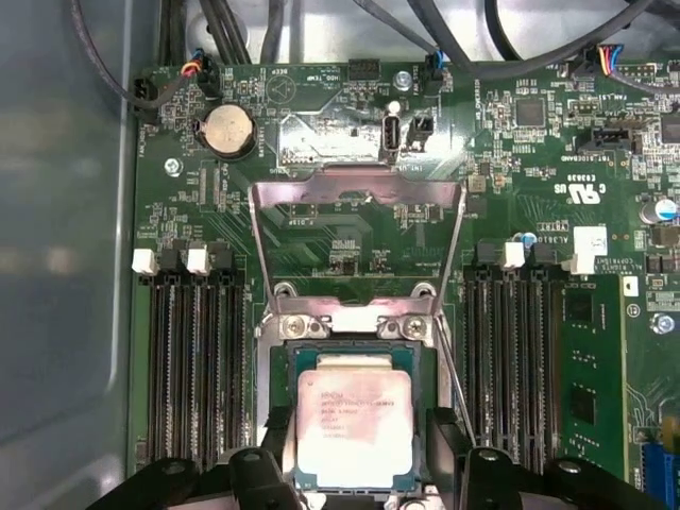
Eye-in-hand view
How far does the coin battery lie from the point of view of this shot (millimetres)?
=> 168 millimetres
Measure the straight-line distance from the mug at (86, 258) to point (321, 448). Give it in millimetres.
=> This image doesn't seem to have a mug in it.
Could you estimate how far point (269, 352) is from the camera (millimetres)?
=> 165 millimetres
